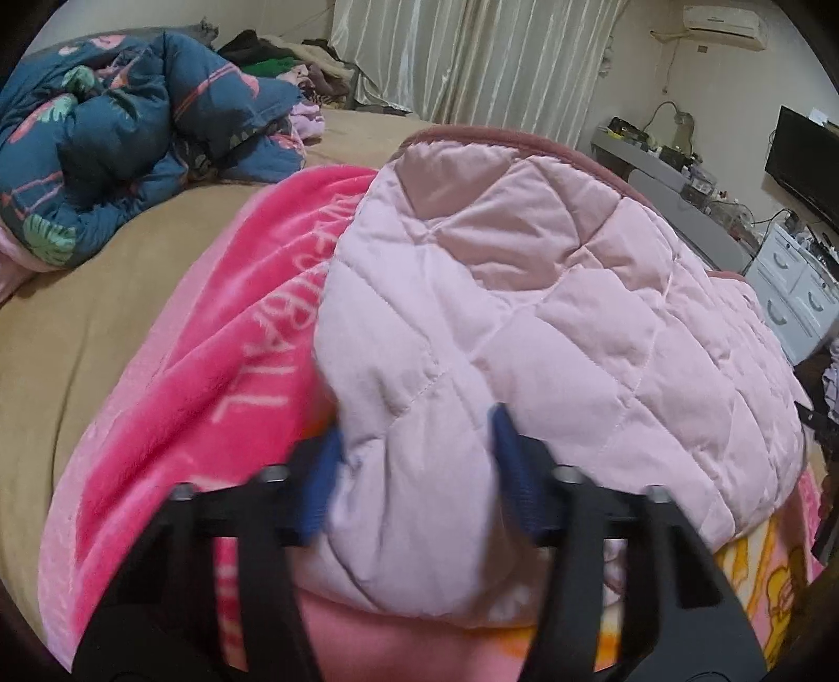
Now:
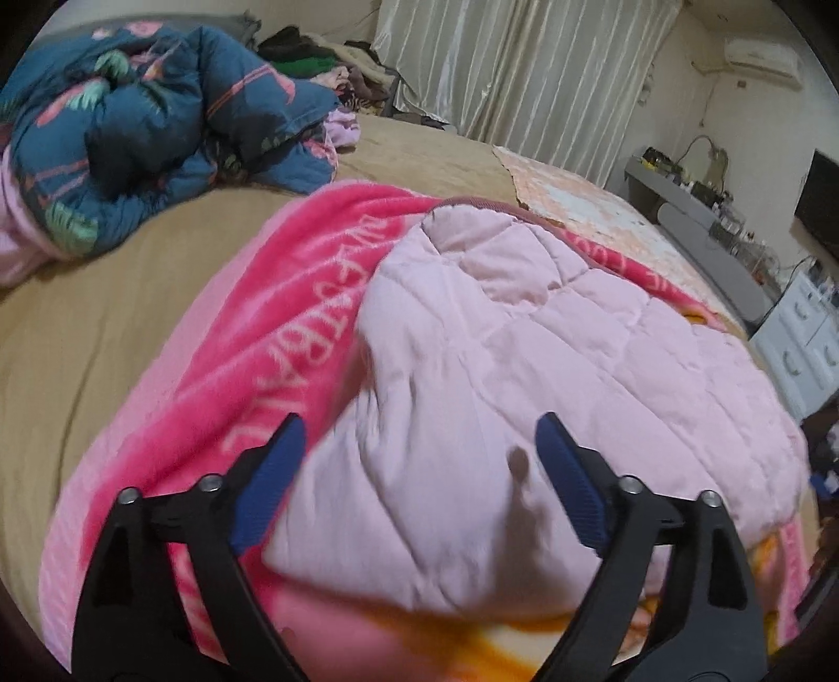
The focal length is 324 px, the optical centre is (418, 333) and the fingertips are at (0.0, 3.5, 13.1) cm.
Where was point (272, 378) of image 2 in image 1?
[259, 344]
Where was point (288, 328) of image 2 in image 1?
[271, 296]
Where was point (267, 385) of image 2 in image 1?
[254, 351]
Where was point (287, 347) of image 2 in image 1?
[271, 312]
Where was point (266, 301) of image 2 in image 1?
[247, 277]
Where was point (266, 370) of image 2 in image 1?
[252, 336]
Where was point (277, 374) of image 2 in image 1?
[263, 339]
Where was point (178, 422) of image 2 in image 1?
[167, 396]
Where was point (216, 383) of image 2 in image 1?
[204, 353]
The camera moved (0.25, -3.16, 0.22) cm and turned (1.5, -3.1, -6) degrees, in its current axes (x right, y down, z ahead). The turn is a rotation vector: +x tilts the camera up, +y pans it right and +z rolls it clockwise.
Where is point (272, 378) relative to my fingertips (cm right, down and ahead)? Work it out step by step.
Same point in image 1: (259, 344)
Lens distortion: too large to triangulate
Depth: about 22.1 cm
Right of the camera: about -10.8 cm
Down from the camera: about 3.3 cm
From the fingertips = (right, down, depth) - fingertips = (-10.8, 3.3, 22.1) - (0.0, 3.5, 13.1) = (-10.8, -0.2, 9.0) cm
Between the fingers? no
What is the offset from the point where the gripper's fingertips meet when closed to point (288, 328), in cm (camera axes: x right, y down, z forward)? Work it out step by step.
Same point in image 1: (271, 296)
Lens distortion: too large to triangulate
Depth: about 24.9 cm
Right of the camera: about -10.6 cm
Down from the camera: about -0.4 cm
From the fingertips = (right, down, depth) - fingertips = (-10.6, -0.4, 24.9) - (0.0, 3.5, 13.1) = (-10.6, -3.9, 11.8) cm
Between the fingers? no
